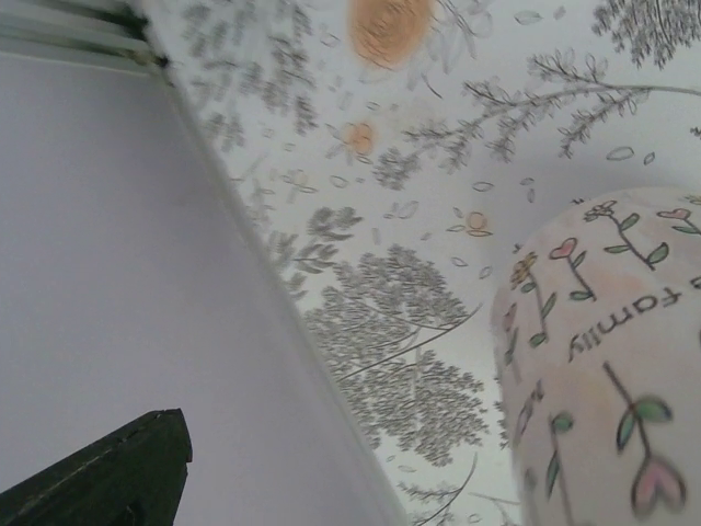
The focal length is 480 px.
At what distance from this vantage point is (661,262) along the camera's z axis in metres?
0.092

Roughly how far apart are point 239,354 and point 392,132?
0.545 feet

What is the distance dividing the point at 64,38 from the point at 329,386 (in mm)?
258

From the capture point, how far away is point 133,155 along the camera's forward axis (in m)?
0.307

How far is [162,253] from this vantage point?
289 millimetres

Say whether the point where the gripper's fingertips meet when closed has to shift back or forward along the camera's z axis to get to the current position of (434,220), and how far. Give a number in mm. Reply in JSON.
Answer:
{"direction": "forward", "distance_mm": 107}

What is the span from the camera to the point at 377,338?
0.231 m

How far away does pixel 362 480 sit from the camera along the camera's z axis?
0.309 m

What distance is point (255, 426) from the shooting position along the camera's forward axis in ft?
0.916

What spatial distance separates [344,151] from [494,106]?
2.88 inches

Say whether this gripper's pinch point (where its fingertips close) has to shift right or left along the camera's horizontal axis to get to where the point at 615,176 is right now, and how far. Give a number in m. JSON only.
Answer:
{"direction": "right", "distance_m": 0.082}

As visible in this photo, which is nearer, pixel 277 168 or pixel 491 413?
pixel 491 413

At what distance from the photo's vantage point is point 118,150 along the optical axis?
0.300 m

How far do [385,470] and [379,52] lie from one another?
203 mm

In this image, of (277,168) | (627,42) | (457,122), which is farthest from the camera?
(277,168)

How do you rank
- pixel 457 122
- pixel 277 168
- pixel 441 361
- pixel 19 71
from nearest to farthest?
pixel 457 122 → pixel 441 361 → pixel 277 168 → pixel 19 71

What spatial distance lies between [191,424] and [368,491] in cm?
12.6

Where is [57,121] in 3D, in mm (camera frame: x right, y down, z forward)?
(-164, -80, 281)

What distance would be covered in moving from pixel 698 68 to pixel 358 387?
195mm

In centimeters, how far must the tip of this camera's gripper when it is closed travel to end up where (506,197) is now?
11.7

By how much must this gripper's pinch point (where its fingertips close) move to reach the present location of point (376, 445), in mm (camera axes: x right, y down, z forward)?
(2, 60, 150)

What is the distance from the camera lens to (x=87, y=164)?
11.10 inches

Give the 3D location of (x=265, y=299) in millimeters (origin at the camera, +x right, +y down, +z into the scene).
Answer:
(-56, 25, 327)

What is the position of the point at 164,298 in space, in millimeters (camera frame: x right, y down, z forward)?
(-103, 20, 277)

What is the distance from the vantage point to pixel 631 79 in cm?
14.9

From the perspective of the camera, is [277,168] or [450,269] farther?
[277,168]

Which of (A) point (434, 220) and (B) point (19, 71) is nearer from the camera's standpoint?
(A) point (434, 220)
